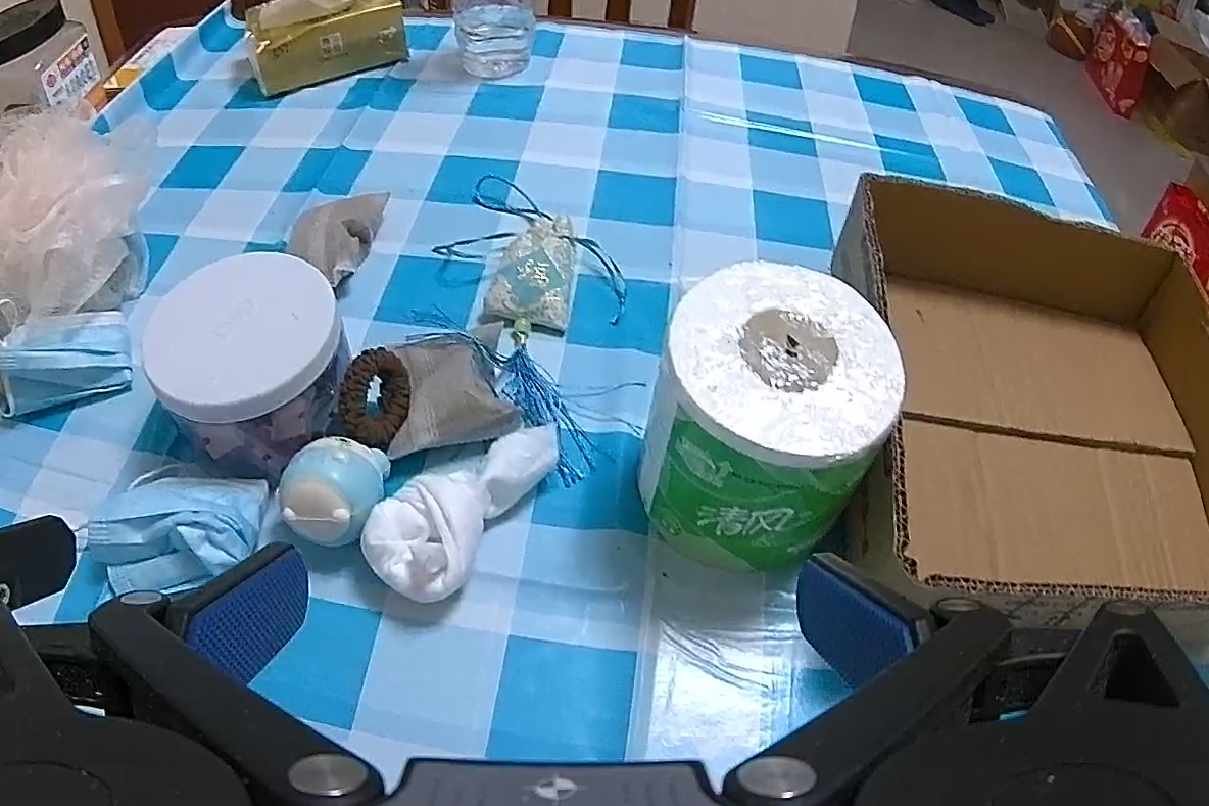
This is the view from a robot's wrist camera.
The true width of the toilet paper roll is 8.8 cm.
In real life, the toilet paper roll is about 13.1 cm long.
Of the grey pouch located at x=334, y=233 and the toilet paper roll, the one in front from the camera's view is the toilet paper roll.
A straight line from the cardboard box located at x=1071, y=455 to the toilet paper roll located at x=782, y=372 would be 22.1 cm long.
